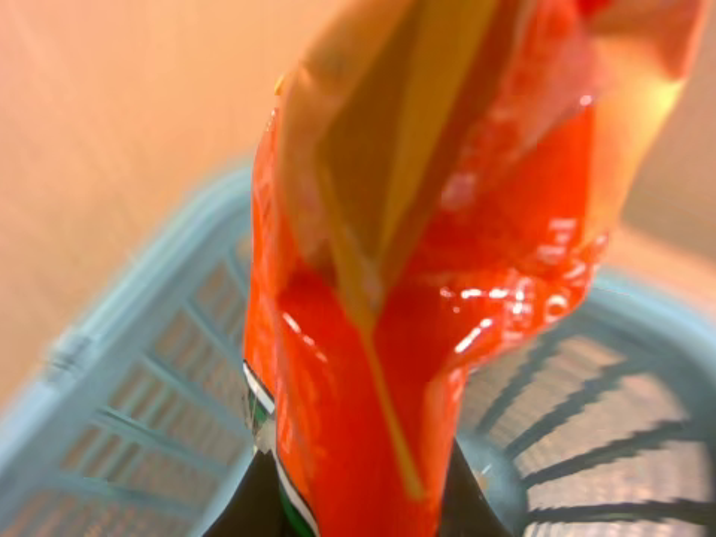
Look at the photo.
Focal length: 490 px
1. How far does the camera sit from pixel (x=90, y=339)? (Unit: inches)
8.1in.
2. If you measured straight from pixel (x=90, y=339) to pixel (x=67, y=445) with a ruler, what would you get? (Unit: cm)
6.0cm.
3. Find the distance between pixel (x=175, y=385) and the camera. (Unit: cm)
28.1cm.
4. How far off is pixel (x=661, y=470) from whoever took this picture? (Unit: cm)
23.9cm.
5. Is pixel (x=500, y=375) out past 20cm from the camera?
Yep.
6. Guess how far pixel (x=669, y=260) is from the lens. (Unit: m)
0.518m.
